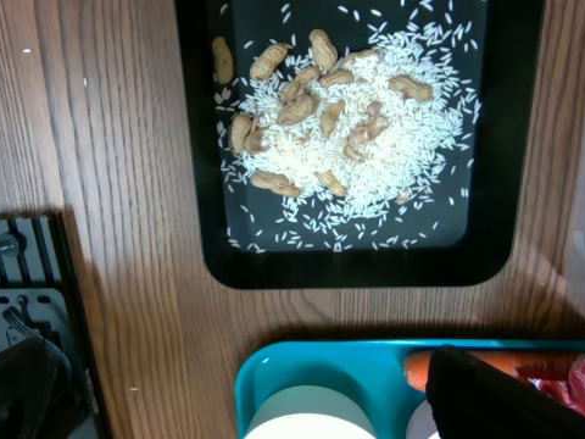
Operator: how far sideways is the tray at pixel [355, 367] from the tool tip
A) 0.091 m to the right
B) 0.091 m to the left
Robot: A
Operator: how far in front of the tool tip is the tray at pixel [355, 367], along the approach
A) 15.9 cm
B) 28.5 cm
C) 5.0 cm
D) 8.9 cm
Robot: A
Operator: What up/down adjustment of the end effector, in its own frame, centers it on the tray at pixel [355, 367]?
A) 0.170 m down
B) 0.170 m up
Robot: A
